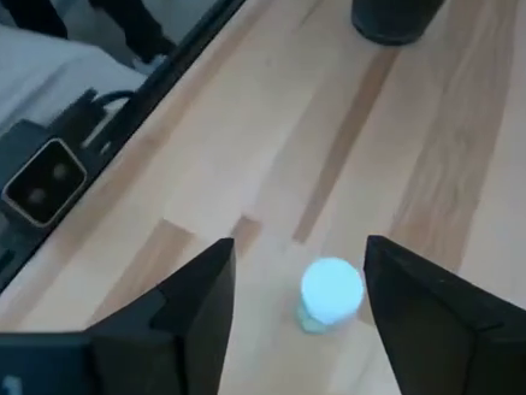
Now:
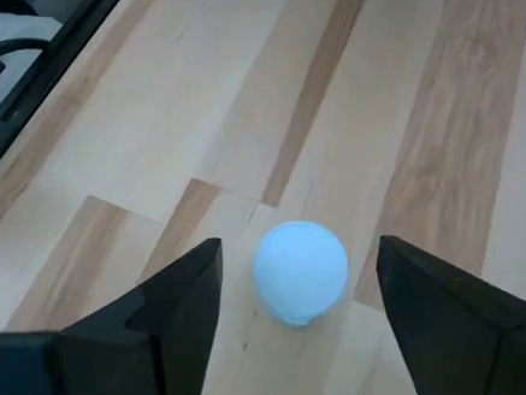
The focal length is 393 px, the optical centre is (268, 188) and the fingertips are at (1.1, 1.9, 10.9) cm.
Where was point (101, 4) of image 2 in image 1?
[176, 67]
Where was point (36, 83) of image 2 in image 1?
[122, 125]
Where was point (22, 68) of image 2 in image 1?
[114, 112]
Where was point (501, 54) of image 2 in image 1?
[477, 146]
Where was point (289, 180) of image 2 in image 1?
[315, 224]
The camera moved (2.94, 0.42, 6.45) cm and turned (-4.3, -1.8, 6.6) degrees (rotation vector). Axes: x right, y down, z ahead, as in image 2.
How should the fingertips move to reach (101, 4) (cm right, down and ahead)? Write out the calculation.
In image 1: (176, 67)
Lens distortion: small
With the camera's turn undone = (176, 67) rotated by (4.3, 1.8, -6.6) degrees = (172, 46)
Shift in x = 172 − 101 = 71 px
Pixels from centre = 172 − 268 = -96 px
Depth = (focal length × move right − pixels from centre × move ahead) ÷ shift = (393 × 2.94 − (-96) × 6.45) ÷ 71 = (1155.42 − (-619.2)) ÷ 71 = 1774.62 ÷ 71 = 25.0 cm
Right of the camera ≈ -10.8 cm
Down from the camera ≈ -11.9 cm
From the fingertips = (right, down, depth) − fingertips = (-10.8, -11.9, 25.0) − (1.1, 1.9, 10.9) = (-11.9, -13.8, 14.1) cm
Between the fingers? no
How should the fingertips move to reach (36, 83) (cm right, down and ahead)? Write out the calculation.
In image 1: (122, 125)
Lens distortion: small
With the camera's turn undone = (122, 125) rotated by (4.3, 1.8, -6.6) degrees = (126, 112)
Shift in x = 126 − 36 = 90 px
Pixels from centre = 126 − 268 = -142 px
Depth = (focal length × move right − pixels from centre × move ahead) ÷ shift = (393 × 2.94 − (-142) × 6.45) ÷ 90 = (1155.42 − (-915.9)) ÷ 90 = 2071.32 ÷ 90 = 23.0 cm
Right of the camera ≈ -13.7 cm
Down from the camera ≈ -6.2 cm
From the fingertips = (right, down, depth) − fingertips = (-13.7, -6.2, 23.0) − (1.1, 1.9, 10.9) = (-14.8, -8.1, 12.1) cm
Between the fingers? no
